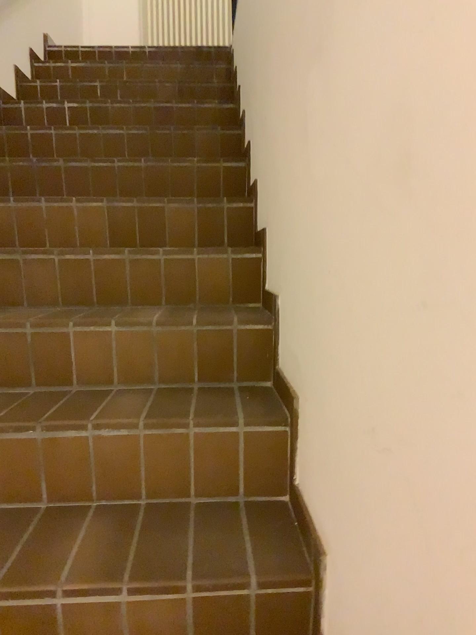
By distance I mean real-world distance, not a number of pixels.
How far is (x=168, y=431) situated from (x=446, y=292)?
0.80m

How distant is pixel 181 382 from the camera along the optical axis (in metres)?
1.39

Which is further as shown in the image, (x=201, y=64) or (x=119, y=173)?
(x=201, y=64)

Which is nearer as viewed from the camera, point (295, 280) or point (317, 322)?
point (317, 322)

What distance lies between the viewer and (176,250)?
1671 millimetres

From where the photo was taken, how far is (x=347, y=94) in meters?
0.71

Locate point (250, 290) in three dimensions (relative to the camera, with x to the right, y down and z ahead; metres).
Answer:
(0.04, -0.06, 1.66)

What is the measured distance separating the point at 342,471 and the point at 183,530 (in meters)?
0.41

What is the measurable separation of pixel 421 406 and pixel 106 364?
104 centimetres

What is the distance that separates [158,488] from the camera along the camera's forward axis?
3.75 ft

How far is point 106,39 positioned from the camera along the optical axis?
14.6ft

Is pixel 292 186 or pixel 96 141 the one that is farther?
pixel 96 141

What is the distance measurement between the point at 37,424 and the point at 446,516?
3.02ft

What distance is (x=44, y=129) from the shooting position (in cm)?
242

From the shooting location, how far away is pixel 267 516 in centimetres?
107

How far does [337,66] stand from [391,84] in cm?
25

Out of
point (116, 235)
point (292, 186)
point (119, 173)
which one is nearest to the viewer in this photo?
point (292, 186)

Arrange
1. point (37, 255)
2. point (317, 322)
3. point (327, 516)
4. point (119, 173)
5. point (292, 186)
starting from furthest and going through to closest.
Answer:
point (119, 173) > point (37, 255) > point (292, 186) > point (317, 322) > point (327, 516)

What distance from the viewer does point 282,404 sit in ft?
3.87

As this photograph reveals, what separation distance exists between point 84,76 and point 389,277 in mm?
2944

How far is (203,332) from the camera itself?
4.54ft

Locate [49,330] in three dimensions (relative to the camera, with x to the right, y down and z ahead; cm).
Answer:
(-48, 5, 137)

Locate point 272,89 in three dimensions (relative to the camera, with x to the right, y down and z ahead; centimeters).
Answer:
(10, -62, 148)
